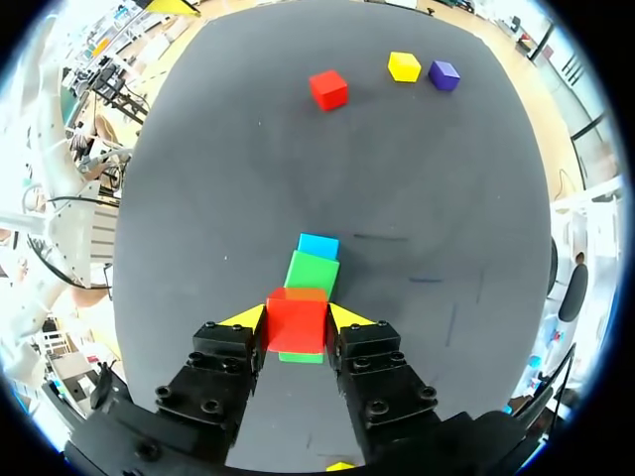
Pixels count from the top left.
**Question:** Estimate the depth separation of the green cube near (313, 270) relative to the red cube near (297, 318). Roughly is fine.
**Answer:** 3 cm

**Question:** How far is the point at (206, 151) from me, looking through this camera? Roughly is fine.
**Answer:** 22 cm

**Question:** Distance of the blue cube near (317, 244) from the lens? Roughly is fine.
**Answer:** 16 cm

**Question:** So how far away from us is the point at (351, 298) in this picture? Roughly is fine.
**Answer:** 18 cm

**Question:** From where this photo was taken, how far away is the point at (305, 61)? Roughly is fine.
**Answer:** 21 cm

